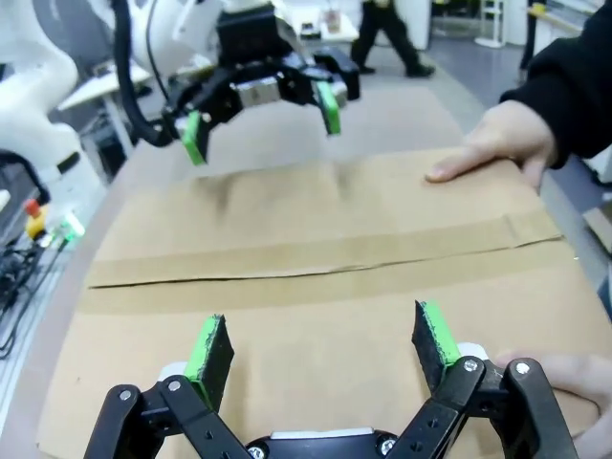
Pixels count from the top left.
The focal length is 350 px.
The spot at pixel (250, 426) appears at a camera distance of 14.0 cm.
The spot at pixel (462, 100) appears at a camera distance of 236.3 cm.
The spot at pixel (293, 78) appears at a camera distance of 24.2 cm.
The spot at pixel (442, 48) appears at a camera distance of 339.4 cm.
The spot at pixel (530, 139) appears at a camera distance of 24.1 cm.
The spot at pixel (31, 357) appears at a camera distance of 29.8 cm.
